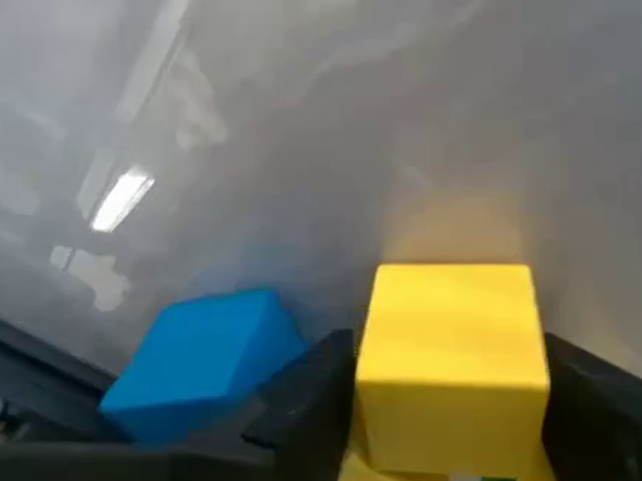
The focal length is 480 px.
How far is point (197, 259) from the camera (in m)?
0.11
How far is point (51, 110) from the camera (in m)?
0.09
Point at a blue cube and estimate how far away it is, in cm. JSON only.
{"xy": [221, 341], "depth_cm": 9.7}
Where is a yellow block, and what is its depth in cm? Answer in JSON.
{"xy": [453, 384], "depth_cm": 7.4}
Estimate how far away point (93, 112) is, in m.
0.09
